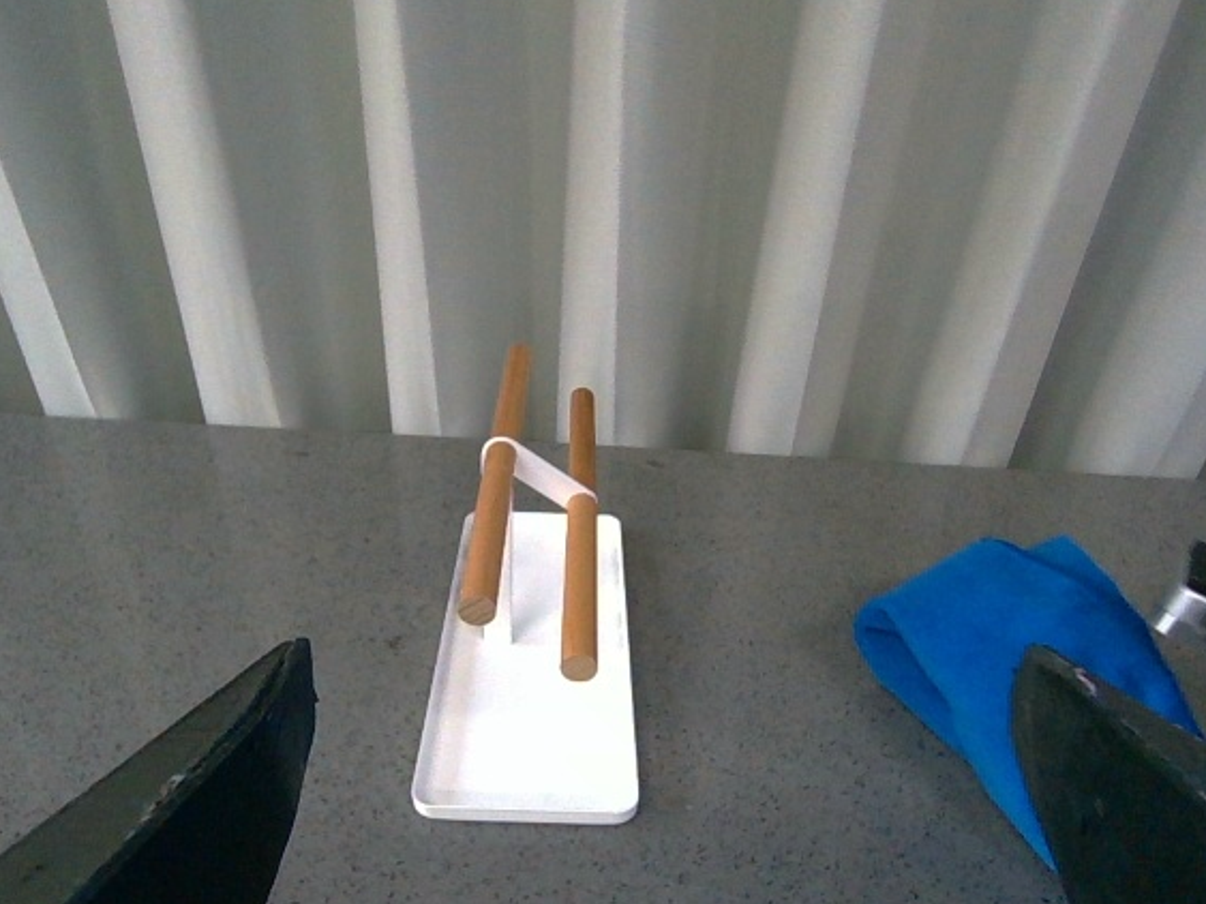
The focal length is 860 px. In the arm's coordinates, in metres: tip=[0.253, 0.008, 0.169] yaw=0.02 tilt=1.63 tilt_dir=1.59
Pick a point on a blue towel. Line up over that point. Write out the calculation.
Blue towel: at (943, 639)
Going straight down, the gripper lands: below the picture
Gap right in the picture ~ 0.165 m
Gap up in the picture ~ 0.241 m
Picture right, in the arm's axes = (cos(yaw), sin(yaw)) = (cos(0.02), sin(0.02)) = (1.000, 0.020)
Picture up, in the arm's axes = (-sin(yaw), cos(yaw)) = (-0.020, 1.000)
Move = gap right * picture right + gap up * picture up = 0.165 * (1.000, 0.020) + 0.241 * (-0.020, 1.000) = (0.160, 0.244) m
Target = tip + move = (0.253, 0.008) + (0.160, 0.244) = (0.413, 0.252) m
Distance to move = sqrt(0.160**2 + 0.244**2) = 0.292 m
Lined up to begin with (within 0.02 m)? 0.292 >= 0.02, so no
